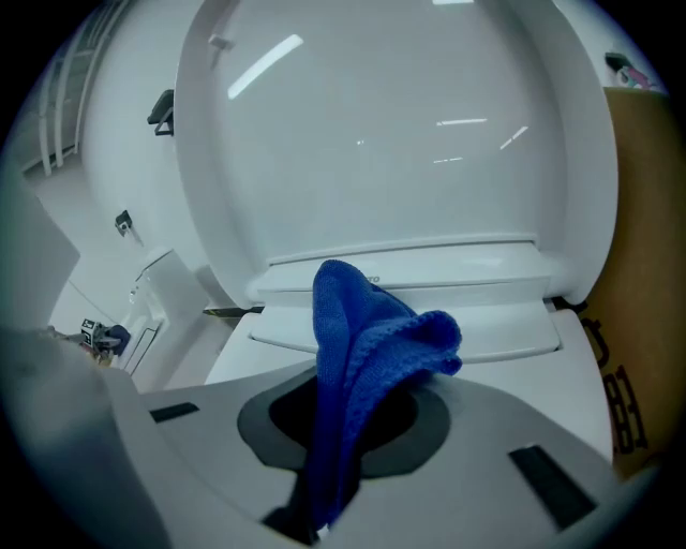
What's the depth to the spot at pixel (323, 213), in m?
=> The spot at pixel (323, 213) sits about 0.158 metres away.
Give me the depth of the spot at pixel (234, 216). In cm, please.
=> Its depth is about 18.3 centimetres.
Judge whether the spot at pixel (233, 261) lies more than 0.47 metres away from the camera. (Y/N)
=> N
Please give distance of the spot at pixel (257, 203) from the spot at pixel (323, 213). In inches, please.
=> It's about 3.5 inches.
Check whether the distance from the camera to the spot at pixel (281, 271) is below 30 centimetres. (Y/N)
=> Y
